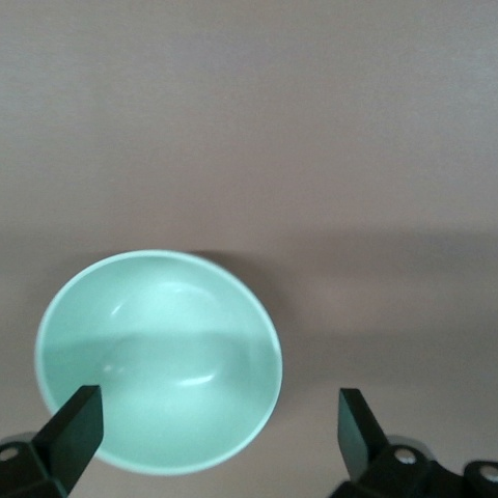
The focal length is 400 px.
**Question:** what is distance of the green bowl at (161,327) to the camera
**Answer:** 262 mm

**Question:** I'm aiming for the green bowl at (161,327): left or right from here?
**Answer:** left

